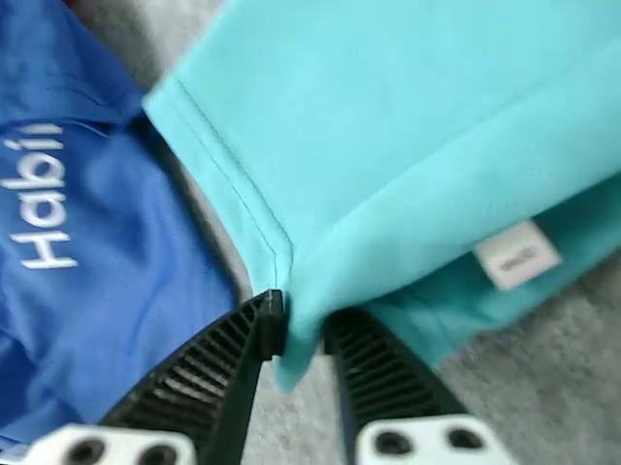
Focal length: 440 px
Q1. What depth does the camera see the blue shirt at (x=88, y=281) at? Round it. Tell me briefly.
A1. The depth of the blue shirt at (x=88, y=281) is 18 cm.

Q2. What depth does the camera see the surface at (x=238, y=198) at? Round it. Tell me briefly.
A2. The depth of the surface at (x=238, y=198) is 15 cm.

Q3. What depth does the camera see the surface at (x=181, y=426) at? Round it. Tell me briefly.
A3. The depth of the surface at (x=181, y=426) is 8 cm.

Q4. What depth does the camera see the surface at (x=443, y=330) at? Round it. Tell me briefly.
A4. The depth of the surface at (x=443, y=330) is 12 cm.

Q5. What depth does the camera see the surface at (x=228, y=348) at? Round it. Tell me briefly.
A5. The depth of the surface at (x=228, y=348) is 11 cm.

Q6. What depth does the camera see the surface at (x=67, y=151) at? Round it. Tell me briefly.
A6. The depth of the surface at (x=67, y=151) is 17 cm.

